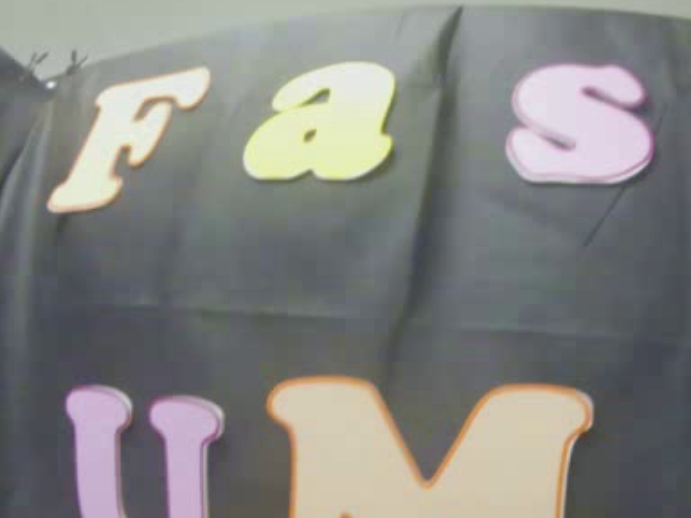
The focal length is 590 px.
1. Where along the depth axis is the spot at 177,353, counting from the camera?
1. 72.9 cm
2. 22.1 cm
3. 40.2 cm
1.
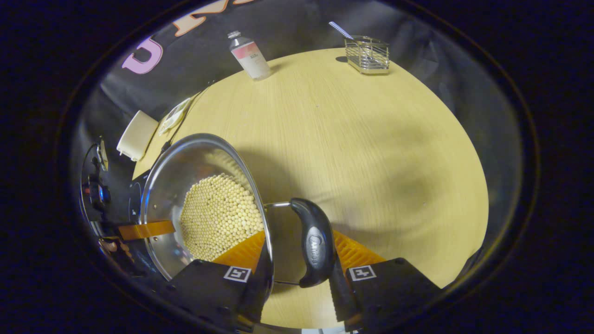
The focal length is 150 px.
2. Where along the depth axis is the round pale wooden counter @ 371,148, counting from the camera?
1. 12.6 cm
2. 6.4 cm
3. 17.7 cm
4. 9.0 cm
3.
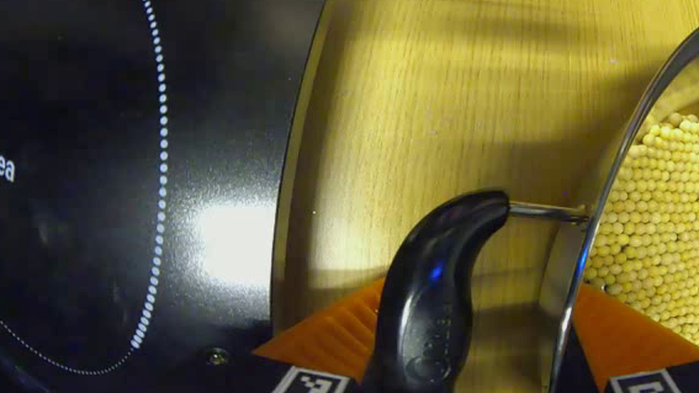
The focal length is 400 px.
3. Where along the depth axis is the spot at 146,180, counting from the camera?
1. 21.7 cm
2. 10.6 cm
2.
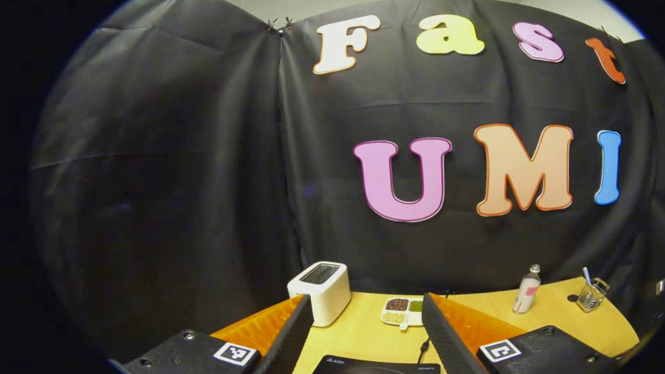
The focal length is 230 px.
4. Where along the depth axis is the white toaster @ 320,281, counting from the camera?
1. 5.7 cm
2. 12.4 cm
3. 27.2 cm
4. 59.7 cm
4.
